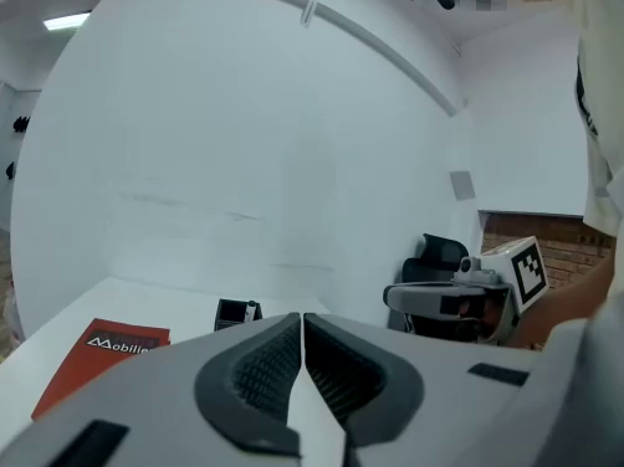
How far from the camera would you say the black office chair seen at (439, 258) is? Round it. 0.91 m
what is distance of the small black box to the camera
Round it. 0.34 m
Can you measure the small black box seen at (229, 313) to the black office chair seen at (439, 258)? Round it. 1.10 m
